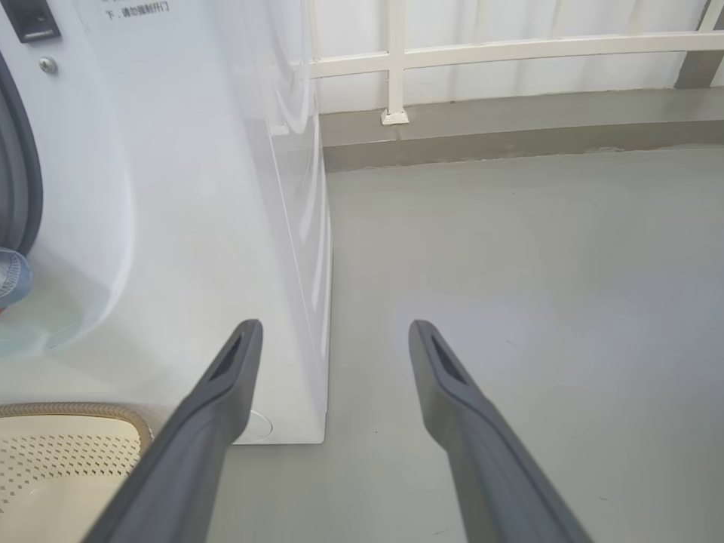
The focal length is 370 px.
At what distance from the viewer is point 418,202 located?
33.46 inches

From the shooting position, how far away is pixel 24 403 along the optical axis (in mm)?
353

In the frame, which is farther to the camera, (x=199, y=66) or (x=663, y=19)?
(x=663, y=19)

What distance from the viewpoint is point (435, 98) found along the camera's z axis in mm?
1056

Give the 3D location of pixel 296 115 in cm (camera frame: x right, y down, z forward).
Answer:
(-6.0, -14.3, 33.2)

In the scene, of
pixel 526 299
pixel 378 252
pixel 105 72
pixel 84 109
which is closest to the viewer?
pixel 105 72

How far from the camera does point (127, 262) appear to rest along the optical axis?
0.773ft

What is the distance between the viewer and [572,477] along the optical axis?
1.353ft

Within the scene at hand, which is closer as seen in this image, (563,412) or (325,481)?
(325,481)

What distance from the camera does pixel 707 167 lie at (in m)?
0.872

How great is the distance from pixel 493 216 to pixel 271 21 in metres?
0.642

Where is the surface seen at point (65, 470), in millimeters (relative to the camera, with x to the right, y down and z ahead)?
(-369, 249, 409)

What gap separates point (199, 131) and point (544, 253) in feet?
2.160

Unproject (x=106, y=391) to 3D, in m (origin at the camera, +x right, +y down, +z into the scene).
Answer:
(-0.253, 0.120, 0.337)

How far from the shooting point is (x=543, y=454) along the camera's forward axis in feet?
1.416

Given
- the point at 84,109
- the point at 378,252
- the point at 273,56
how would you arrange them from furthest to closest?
the point at 378,252
the point at 273,56
the point at 84,109

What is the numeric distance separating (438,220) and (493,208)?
0.410ft

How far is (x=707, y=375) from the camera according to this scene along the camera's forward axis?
1.620 ft

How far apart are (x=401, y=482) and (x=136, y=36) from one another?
1.498 feet

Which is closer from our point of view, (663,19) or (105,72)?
(105,72)

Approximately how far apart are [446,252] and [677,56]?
3.063ft

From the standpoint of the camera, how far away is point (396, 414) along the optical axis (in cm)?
47.6

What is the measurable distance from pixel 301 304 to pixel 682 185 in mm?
934
